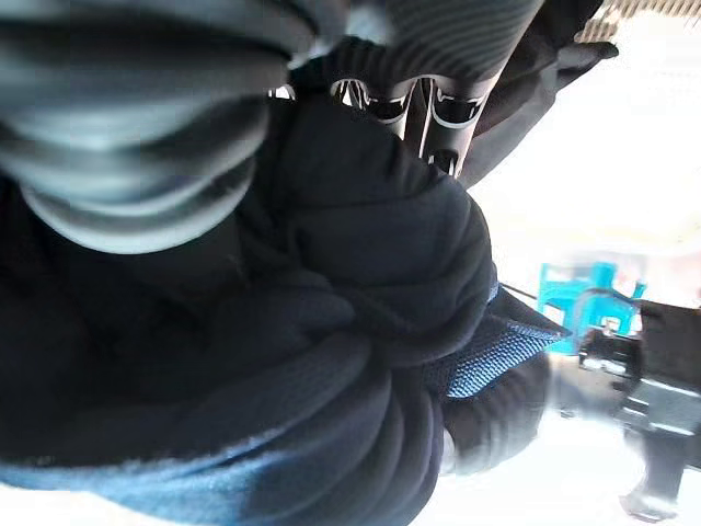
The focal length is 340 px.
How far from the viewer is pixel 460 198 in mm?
80

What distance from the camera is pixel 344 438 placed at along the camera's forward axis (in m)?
0.064

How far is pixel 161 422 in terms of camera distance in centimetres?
5.9

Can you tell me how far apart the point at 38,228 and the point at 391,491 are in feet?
0.289

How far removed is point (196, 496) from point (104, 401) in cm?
2.4

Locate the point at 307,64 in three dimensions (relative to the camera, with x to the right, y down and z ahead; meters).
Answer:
(-0.006, -0.048, 0.077)

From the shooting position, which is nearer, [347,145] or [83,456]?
[83,456]

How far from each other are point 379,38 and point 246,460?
8.2cm

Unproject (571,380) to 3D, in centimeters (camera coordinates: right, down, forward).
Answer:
(12.8, 5.5, 18.7)

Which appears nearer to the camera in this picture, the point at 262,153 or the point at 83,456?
the point at 83,456

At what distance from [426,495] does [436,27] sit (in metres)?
0.101

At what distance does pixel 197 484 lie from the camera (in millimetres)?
60

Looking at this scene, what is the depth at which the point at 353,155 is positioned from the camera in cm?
7.9

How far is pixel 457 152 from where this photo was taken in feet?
0.379

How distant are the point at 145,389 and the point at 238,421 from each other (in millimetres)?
20

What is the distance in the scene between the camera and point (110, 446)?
5.6 centimetres

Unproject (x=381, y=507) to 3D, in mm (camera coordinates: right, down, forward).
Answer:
(10, 49, 75)

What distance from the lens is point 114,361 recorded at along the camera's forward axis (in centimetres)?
6.7

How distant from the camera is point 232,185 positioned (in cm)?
6.1

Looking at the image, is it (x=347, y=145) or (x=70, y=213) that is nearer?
(x=70, y=213)

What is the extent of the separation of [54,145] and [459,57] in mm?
75
